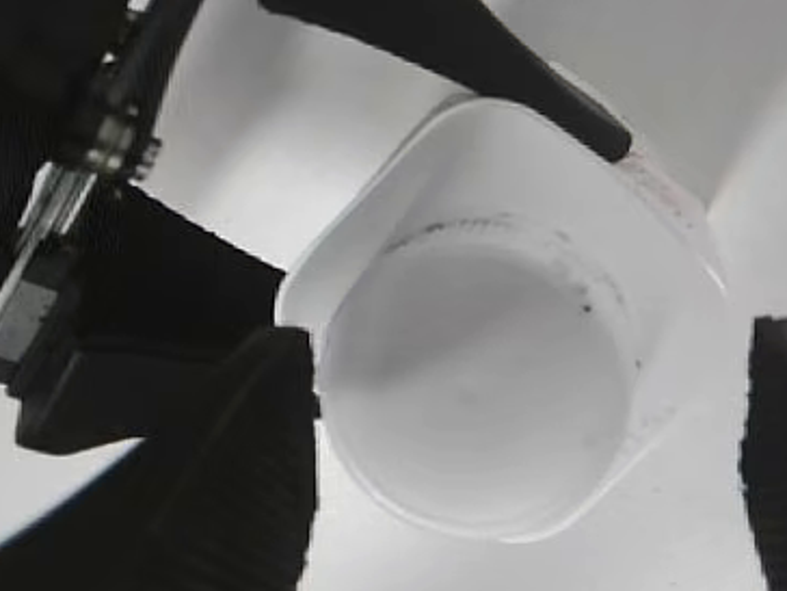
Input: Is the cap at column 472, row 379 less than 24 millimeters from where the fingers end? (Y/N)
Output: Y
